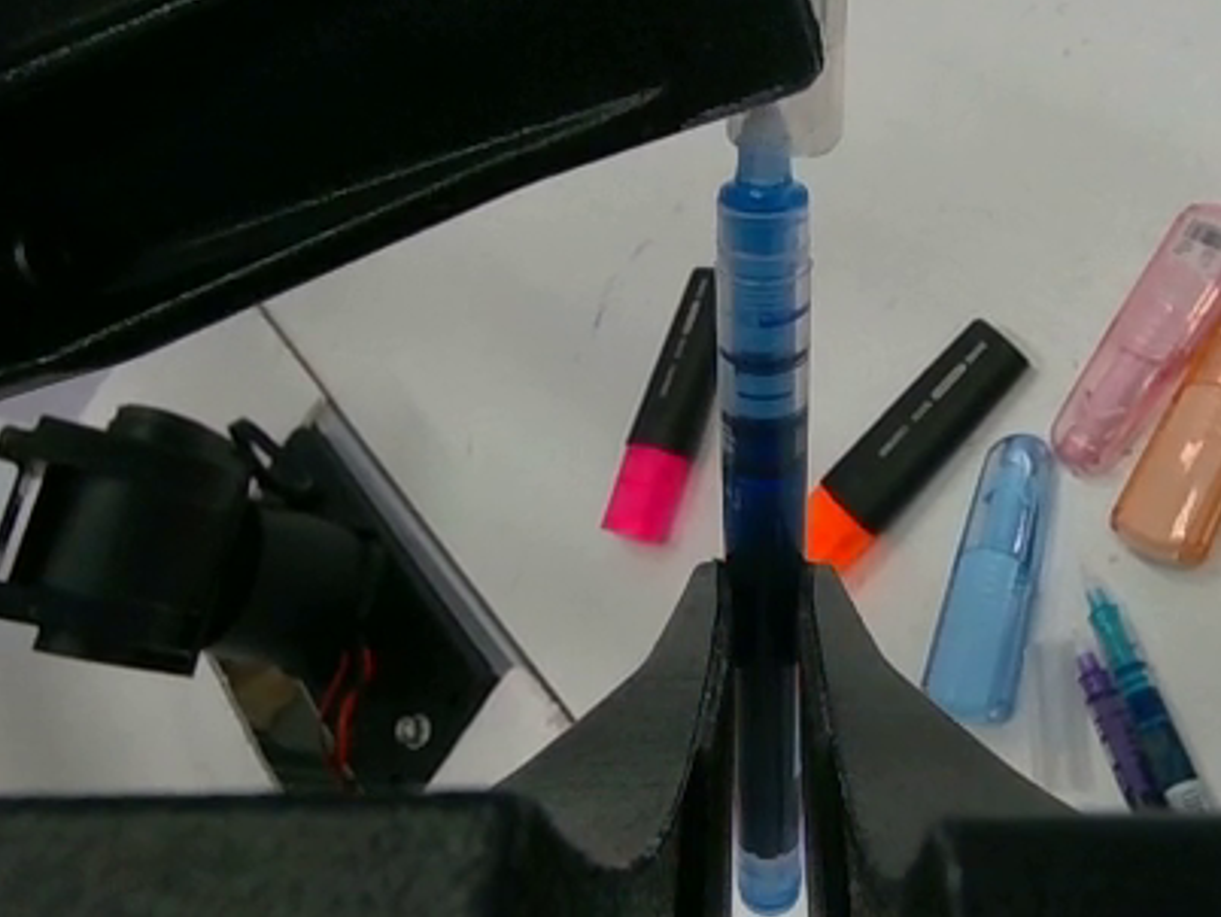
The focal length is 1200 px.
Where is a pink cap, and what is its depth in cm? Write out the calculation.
Location: (648, 490)
Edge pixels: (632, 539), (662, 450)
Size in the image = √((662 − 632)² + (539 − 450)²) = 94 px
Real size ≈ 3.3 cm
Depth = focal length × real size / size in the image = 1200 × 3.3 / 94 = 42.1 cm
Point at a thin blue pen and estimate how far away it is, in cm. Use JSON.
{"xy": [763, 207], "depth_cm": 11.5}
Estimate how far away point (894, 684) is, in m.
0.106
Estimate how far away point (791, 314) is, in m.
0.120
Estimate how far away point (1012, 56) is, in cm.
41.4
